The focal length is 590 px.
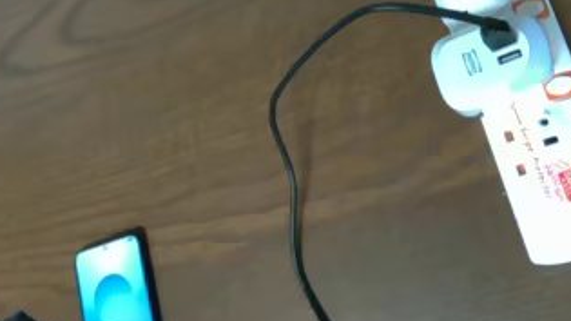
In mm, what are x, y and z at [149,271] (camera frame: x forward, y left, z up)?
(501, 112, -92)

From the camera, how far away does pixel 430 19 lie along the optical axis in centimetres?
41.8

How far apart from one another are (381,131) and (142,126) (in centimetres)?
21.9

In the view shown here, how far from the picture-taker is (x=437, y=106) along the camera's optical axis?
1.343 ft

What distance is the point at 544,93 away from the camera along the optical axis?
0.35 meters

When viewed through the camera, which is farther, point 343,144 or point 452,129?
point 343,144

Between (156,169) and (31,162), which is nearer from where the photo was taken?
(156,169)

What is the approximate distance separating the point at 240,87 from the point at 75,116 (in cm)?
17.8

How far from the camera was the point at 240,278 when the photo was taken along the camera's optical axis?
1.528 feet

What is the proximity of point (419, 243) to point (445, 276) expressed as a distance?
2.7cm

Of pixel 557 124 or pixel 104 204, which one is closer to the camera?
pixel 557 124

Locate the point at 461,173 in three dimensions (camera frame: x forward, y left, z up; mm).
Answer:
(398, -121, -9)

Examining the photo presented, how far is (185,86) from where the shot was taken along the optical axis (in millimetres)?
508

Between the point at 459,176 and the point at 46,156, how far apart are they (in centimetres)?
38.7

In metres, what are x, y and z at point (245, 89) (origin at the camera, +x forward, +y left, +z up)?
(0.481, 0.032, 0.058)

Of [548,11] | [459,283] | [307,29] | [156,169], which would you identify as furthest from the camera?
[156,169]

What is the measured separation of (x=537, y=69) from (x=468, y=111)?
0.05 metres

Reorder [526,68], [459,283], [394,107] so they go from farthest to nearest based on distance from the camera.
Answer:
[394,107] → [459,283] → [526,68]

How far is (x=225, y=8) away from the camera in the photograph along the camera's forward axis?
498 millimetres

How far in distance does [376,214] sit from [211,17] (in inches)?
8.76

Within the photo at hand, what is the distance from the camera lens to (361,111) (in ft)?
1.43

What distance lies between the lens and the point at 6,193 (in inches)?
23.20

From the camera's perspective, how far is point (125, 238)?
0.51 metres
